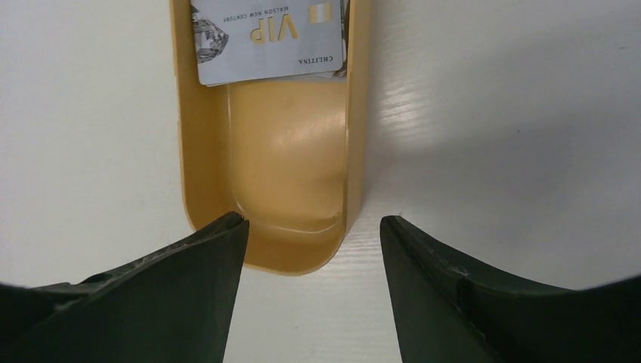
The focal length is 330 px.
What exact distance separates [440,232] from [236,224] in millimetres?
122

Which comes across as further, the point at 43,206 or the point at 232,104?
the point at 43,206

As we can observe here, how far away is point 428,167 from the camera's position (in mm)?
188

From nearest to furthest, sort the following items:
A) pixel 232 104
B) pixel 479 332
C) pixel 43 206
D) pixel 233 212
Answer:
pixel 479 332 → pixel 233 212 → pixel 232 104 → pixel 43 206

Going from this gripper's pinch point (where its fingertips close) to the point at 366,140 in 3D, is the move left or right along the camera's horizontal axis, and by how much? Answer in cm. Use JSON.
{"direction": "right", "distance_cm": 3.2}

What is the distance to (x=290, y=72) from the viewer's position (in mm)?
175

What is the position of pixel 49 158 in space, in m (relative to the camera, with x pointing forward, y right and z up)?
(0.299, -0.249, 0.020)

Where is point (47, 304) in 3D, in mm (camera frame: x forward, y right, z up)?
(44, -37, -17)

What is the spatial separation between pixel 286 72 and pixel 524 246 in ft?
0.532

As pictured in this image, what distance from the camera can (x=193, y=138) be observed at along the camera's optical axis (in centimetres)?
20.2

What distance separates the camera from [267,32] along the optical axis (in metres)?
0.171

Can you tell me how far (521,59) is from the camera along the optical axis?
16.3 centimetres

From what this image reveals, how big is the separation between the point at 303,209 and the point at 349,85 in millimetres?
91

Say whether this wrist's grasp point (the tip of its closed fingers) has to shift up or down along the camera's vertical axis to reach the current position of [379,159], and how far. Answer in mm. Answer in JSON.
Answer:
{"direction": "up", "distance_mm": 31}

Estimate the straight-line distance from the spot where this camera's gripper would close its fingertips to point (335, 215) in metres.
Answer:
0.061

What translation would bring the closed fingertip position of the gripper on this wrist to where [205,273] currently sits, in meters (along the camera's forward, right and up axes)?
(-0.052, -0.031, -0.010)

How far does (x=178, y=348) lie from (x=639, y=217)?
0.688 ft

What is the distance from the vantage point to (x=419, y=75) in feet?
0.593

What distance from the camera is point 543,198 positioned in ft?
0.561

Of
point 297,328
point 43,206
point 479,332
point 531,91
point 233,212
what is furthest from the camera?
point 43,206

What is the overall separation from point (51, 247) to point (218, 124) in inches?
9.96

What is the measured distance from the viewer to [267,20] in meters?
0.169

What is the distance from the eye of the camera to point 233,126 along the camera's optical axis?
21.8 centimetres

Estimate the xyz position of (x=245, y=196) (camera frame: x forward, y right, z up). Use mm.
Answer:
(230, -51, -11)

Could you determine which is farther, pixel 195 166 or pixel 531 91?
pixel 195 166

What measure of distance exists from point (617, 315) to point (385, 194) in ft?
0.533

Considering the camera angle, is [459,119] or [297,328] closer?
[459,119]
